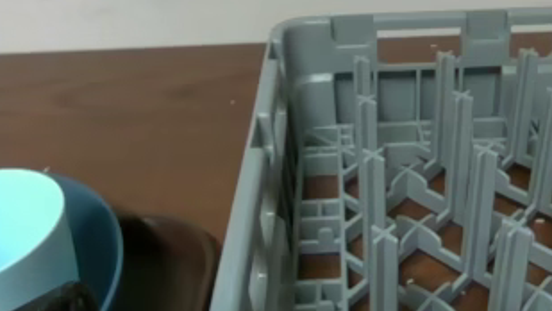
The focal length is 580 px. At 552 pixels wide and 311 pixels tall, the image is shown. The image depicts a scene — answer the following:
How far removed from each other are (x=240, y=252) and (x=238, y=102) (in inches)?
12.38

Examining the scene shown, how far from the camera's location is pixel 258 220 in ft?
0.793

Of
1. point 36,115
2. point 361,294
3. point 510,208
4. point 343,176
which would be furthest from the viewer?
point 36,115

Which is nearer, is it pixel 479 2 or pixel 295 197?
pixel 295 197

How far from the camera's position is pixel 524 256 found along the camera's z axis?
22.8 centimetres

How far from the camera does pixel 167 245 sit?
36.6cm

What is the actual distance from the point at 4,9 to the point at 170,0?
168 millimetres

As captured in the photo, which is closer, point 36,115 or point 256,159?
point 256,159

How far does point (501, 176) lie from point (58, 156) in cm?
32.9

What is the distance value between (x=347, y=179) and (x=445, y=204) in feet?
0.235

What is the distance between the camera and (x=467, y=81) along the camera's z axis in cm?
40.2

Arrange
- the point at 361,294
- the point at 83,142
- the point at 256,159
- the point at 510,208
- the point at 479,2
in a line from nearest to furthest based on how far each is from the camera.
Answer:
the point at 256,159 → the point at 361,294 → the point at 510,208 → the point at 83,142 → the point at 479,2

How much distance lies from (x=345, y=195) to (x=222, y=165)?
0.112m

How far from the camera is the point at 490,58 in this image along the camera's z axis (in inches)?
15.49

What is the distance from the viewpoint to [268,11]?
1.978ft

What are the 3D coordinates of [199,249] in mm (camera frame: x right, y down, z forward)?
(-44, 55, 361)

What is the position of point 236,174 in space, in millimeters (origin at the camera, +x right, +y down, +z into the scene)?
(-26, 13, 430)

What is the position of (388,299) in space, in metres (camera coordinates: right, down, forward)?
(0.048, 0.060, 0.244)

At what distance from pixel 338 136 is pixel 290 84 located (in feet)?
0.189

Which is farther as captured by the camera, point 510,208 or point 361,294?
point 510,208

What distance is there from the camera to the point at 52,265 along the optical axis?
10.11 inches

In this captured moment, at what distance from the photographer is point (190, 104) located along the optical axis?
0.522m

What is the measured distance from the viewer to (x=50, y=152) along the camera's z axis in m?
0.479
